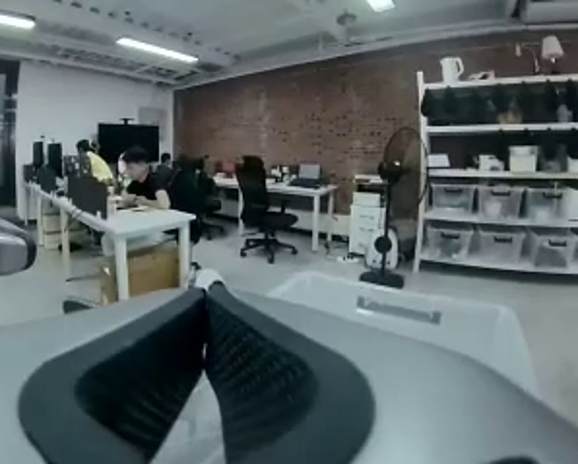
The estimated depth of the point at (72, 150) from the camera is thirteen feet.
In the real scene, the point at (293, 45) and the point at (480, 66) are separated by eight feet, point to point.
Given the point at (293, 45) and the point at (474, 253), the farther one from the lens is the point at (293, 45).
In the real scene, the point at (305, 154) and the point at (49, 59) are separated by thirteen feet, point to point.
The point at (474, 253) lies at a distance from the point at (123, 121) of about eighteen feet.
